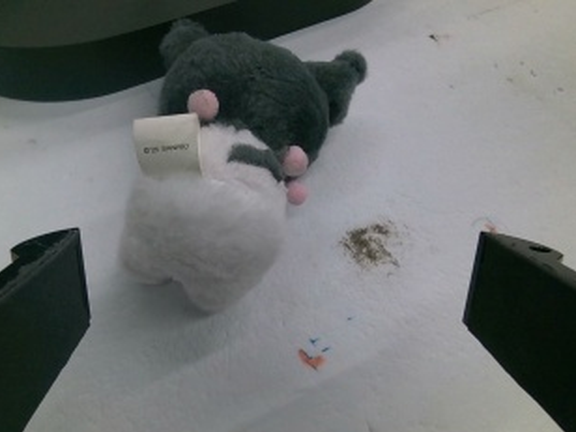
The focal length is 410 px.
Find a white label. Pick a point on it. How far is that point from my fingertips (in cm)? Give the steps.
Where the fingertips would meet: pixel (272, 247), depth ≈ 11.2 cm
White label: pixel (165, 135), depth ≈ 10.6 cm
Forward = object depth - fingertip depth = 10.6 - 11.2 = -0.6 cm
Right of the fingertips ≈ -2.9 cm
Down from the fingertips ≈ -3.0 cm
Total distance = √(forward² + right² + down²) = √((-0.6)² + (-2.9)² + (-3.0)²) = 4.2 cm
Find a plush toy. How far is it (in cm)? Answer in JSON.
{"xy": [204, 230], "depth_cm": 10.6}
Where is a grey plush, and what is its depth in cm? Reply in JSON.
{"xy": [283, 96], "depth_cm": 13.5}
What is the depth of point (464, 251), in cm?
16.4
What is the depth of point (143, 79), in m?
0.203
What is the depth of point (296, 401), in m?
0.131
